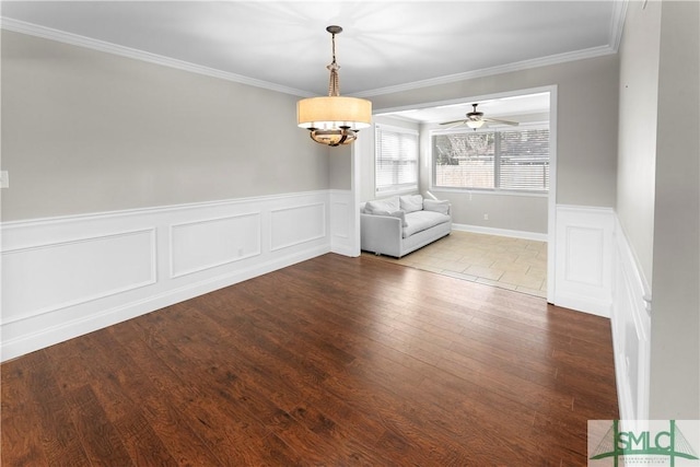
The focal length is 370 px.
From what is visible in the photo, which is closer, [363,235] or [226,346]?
[226,346]

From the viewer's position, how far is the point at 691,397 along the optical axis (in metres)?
1.13

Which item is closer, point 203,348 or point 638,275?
point 638,275

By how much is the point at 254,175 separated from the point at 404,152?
433 centimetres

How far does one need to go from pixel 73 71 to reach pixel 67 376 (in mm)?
2490

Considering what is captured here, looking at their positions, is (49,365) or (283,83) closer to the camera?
(49,365)

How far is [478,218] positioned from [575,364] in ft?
18.4

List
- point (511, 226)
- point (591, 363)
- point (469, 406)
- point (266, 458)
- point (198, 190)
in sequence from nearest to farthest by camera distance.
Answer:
point (266, 458), point (469, 406), point (591, 363), point (198, 190), point (511, 226)

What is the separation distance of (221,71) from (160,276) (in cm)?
240

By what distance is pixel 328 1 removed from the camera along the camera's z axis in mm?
2543

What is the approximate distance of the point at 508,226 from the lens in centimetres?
757

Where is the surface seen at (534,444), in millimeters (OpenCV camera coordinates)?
(965, 1105, 1921)

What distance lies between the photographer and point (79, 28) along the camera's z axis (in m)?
2.96

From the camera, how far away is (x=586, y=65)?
11.6 feet

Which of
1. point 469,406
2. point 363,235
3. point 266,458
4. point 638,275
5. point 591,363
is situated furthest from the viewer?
point 363,235

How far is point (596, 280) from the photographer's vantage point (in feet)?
11.8

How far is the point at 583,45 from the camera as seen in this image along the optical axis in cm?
339

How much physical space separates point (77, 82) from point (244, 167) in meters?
1.89

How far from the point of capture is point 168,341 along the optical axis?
313 centimetres

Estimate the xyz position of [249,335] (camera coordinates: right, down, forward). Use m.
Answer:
(-0.88, 0.90, 3.24)

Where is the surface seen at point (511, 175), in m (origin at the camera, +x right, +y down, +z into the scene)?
(3.32, -1.19, 7.54)

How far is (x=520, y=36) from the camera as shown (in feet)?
10.5

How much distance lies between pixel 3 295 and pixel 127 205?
3.86ft
